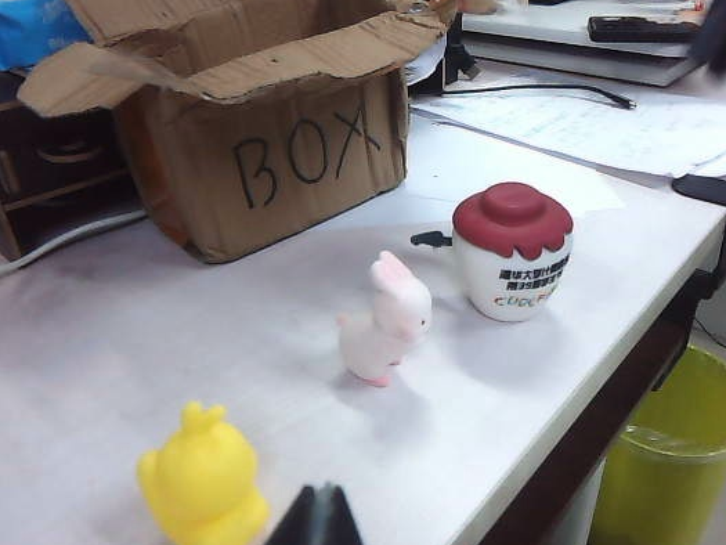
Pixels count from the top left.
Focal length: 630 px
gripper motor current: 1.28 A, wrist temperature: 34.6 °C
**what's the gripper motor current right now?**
the gripper motor current is 1.28 A.

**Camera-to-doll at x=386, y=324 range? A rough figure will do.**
The doll at x=386, y=324 sits 30 centimetres from the camera.

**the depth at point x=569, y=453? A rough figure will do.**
The depth of point x=569, y=453 is 37 centimetres.

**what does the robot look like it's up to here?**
picking up small toys

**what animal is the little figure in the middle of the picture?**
rabbit

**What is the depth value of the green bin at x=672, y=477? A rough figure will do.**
Measured from the camera, the green bin at x=672, y=477 is 90 centimetres away.

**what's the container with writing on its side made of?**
brown cardboard

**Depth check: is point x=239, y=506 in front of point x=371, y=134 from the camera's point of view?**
yes

